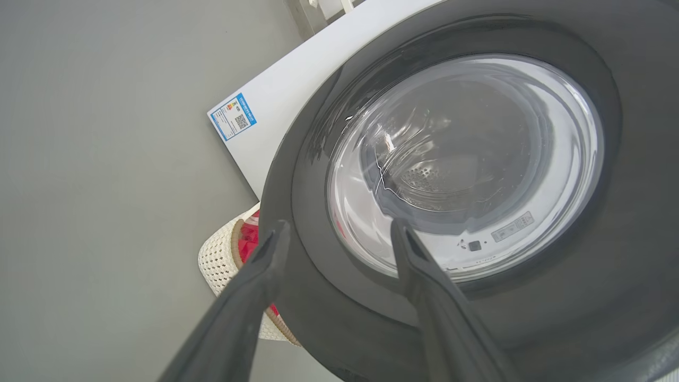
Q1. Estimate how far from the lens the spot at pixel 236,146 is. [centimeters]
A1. Looks like 58.2 centimeters.

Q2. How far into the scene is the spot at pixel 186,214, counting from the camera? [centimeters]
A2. Close to 48.1 centimeters.

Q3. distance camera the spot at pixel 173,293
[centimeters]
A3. Roughly 43.5 centimeters.

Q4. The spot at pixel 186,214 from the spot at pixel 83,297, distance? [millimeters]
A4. Roughly 195 millimeters.

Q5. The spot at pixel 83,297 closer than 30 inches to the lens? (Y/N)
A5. Y

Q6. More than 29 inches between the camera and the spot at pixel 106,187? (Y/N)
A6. N

